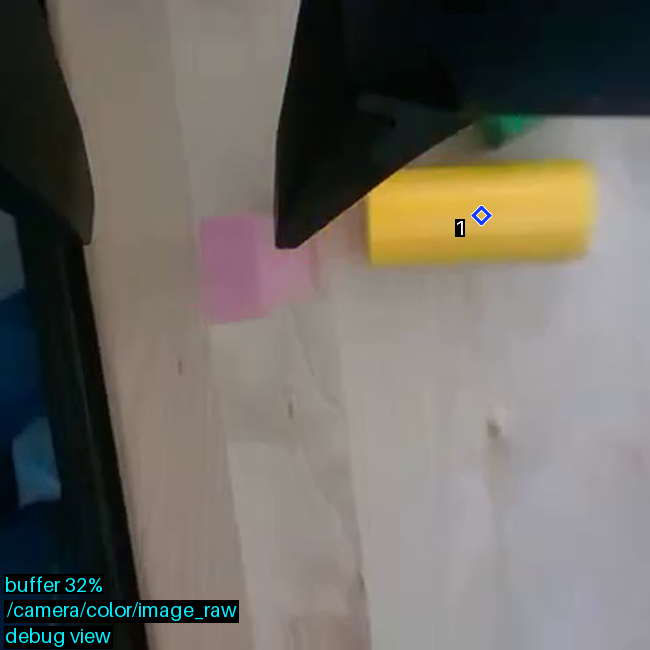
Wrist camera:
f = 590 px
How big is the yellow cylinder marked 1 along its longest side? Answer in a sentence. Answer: Along its longest axis, the yellow cylinder marked 1 measures 6.0cm.
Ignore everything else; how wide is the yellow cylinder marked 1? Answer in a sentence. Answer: The true width of the yellow cylinder marked 1 is 2.8cm.
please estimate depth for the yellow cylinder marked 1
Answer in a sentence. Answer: The camera is separated from the yellow cylinder marked 1 by 16.1cm.
